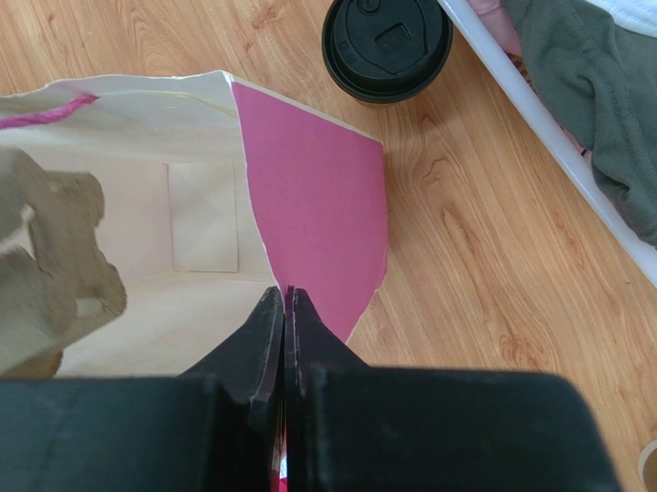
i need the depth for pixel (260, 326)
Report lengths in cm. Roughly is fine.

About 10 cm from the camera.

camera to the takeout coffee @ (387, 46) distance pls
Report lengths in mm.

Roughly 301 mm from the viewpoint.

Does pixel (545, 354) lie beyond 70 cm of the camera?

No.

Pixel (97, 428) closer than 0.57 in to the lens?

No.

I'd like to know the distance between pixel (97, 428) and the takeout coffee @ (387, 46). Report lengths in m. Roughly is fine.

Estimated: 0.31 m.

